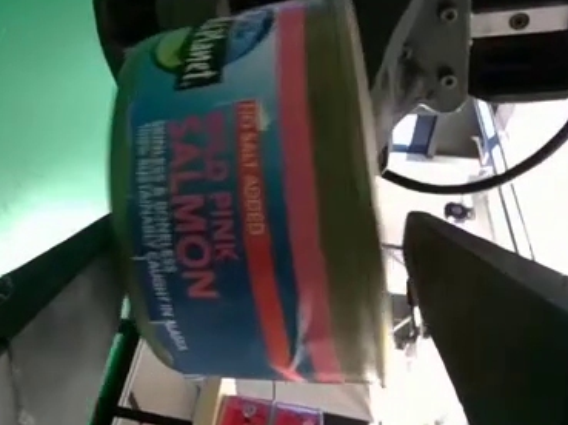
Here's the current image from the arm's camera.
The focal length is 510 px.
For the TCP to aim directly at the salmon can, the required in-plane correction is 8 mm to the left and 24 mm up.
From the viewpoint of this photo, the salmon can is 84 mm away.
